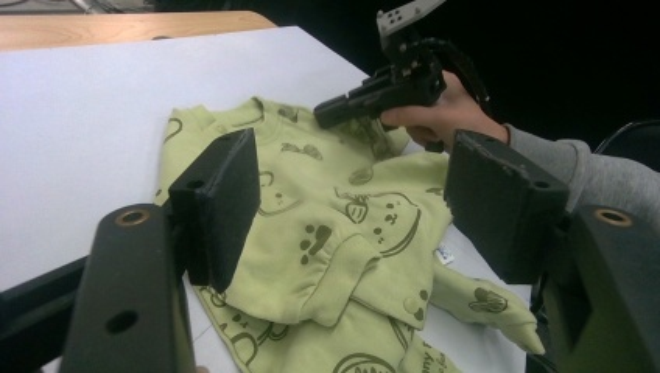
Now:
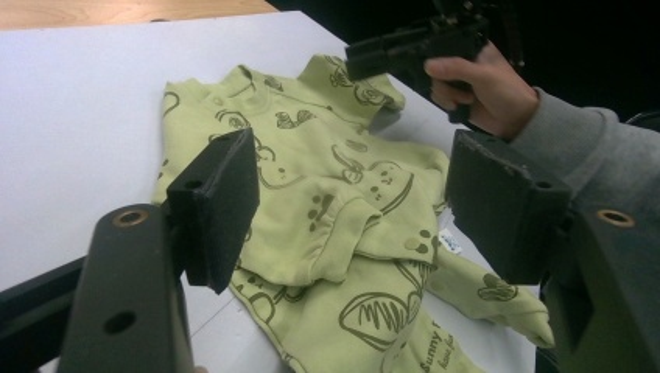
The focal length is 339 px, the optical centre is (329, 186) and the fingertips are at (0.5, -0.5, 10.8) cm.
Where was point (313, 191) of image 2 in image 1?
[308, 220]
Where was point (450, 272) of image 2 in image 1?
[442, 287]
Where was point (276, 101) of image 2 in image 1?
[285, 132]
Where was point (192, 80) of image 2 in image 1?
[200, 107]
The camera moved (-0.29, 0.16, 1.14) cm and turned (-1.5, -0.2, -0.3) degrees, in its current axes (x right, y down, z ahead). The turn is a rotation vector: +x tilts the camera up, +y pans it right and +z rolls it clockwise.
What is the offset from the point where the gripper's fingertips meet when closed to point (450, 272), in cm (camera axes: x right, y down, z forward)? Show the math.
Same point in image 1: (442, 287)
Lens distortion: small
Without the rotation = (442, 287) rotated by (1.5, 0.2, 0.3) degrees = (442, 278)
Disparity in x = 442 - 450 = -8 px, too small to triangulate
Depth by eye ≈ 25.7 cm
Right of the camera = (x - centre x) · depth / focal length = (450 - 329) · 25.7 / 339 = 9.2 cm
Down from the camera = (y - centre y) · depth / focal length = (272 - 186) · 25.7 / 339 = 6.5 cm
Offset = (right, down, depth) - fingertips = (9.2, 6.5, 25.7) - (0.5, -0.5, 10.8) = (8.7, 7.0, 14.9) cm
Between the fingers? no
